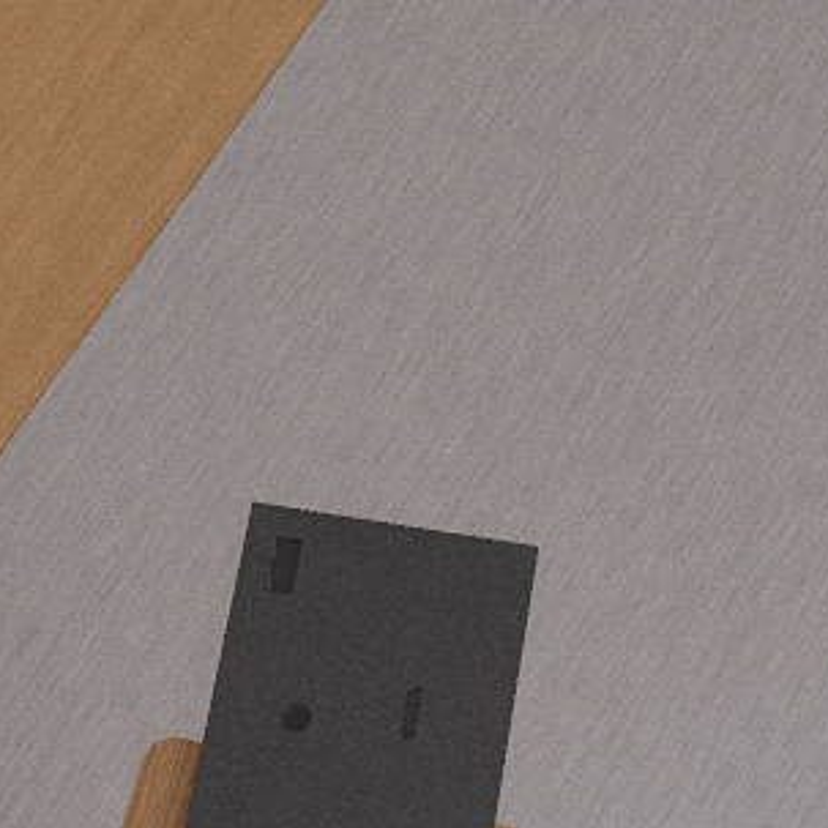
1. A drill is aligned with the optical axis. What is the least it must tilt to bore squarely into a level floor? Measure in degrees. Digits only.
23
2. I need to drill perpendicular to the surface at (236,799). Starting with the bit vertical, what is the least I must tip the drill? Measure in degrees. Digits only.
0
